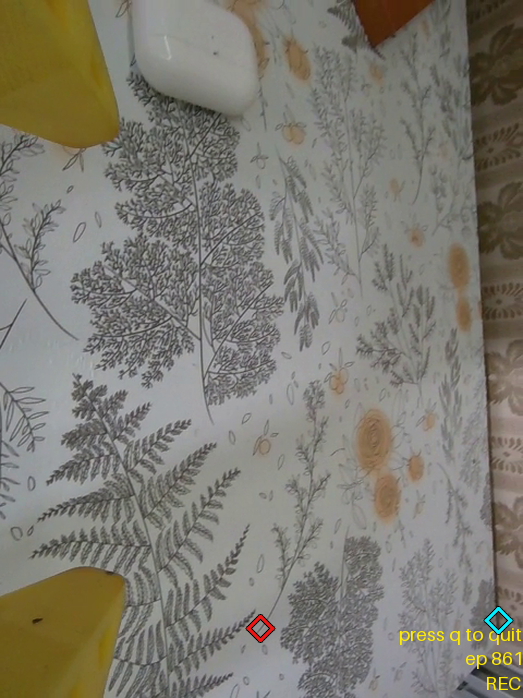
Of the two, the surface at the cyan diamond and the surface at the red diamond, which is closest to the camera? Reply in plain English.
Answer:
That's the surface at the red diamond.
